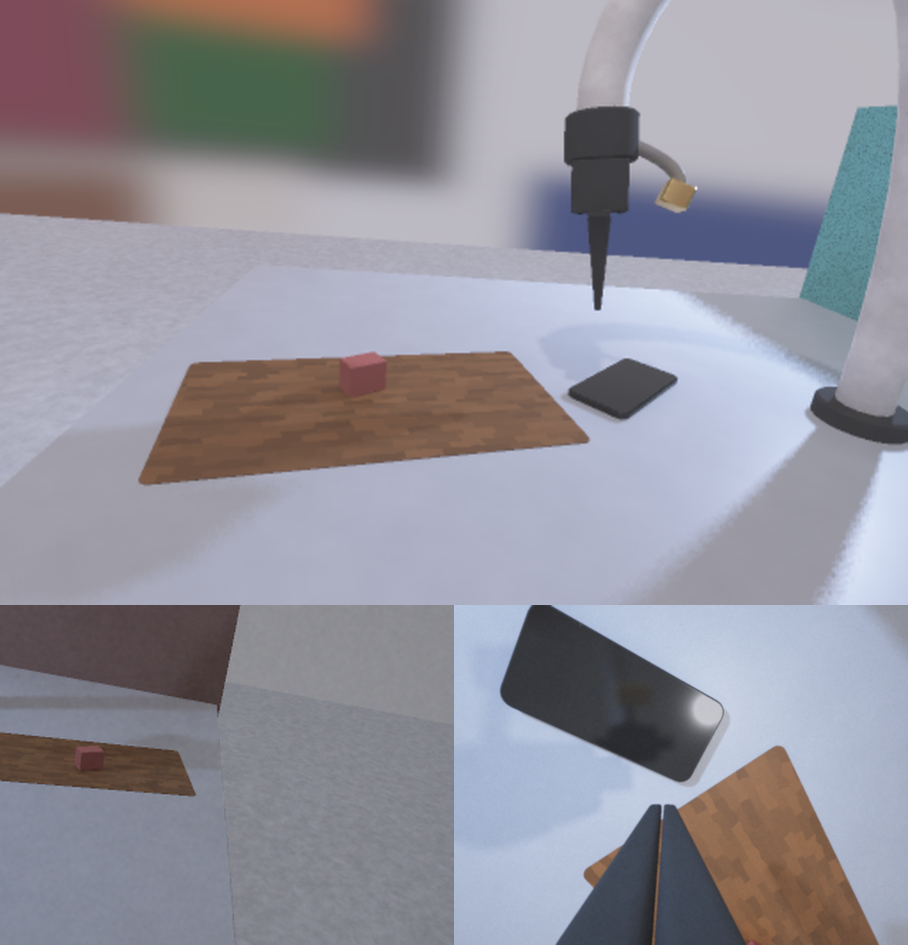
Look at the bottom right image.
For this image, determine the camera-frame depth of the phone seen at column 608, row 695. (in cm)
18.6
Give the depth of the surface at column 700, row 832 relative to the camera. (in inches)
9.4
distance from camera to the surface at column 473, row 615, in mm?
168
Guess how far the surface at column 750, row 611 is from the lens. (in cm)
19.4
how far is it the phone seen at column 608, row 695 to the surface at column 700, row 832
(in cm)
13.9
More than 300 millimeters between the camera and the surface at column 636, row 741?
No.
